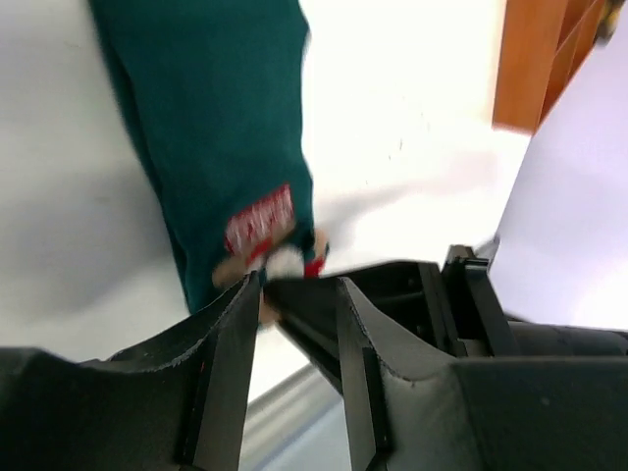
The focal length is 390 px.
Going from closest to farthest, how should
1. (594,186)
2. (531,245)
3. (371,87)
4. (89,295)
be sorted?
(89,295), (371,87), (594,186), (531,245)

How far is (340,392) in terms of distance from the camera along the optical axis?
17.4cm

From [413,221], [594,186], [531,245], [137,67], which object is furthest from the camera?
[531,245]

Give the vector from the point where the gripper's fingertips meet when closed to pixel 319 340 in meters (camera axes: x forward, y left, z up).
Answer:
(0.024, -0.009, -0.028)

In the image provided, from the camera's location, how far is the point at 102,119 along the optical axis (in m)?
0.129

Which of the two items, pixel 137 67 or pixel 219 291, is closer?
pixel 137 67

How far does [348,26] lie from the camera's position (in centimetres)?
20.3

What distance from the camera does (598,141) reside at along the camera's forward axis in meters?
0.610

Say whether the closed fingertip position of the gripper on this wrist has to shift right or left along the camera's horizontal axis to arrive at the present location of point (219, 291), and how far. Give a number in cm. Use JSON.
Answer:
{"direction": "left", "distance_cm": 3.9}

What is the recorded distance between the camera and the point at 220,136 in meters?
0.154

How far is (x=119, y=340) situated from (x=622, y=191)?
2.411ft

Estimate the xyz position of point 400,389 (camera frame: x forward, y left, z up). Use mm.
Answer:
(45, -10, -18)

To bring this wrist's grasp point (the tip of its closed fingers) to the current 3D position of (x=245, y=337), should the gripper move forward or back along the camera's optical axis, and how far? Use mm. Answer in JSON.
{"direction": "back", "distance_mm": 32}

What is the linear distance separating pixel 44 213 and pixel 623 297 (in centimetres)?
80.1

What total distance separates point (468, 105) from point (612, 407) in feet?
1.297

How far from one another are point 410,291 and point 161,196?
120 millimetres

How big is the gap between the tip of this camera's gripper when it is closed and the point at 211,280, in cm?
5.2

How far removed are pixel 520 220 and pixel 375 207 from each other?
52.9 cm

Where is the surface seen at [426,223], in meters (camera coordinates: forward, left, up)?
(0.408, -0.121, 0.016)

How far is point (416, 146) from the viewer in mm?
320

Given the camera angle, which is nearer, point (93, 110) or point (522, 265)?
point (93, 110)

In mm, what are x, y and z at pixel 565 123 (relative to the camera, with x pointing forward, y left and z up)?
(632, -421, 191)

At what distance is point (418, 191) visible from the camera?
0.360m

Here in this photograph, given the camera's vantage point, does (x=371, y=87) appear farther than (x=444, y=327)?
Yes

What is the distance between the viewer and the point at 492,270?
77.6cm

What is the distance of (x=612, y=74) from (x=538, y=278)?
0.356 meters

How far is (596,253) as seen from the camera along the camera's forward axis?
2.120ft
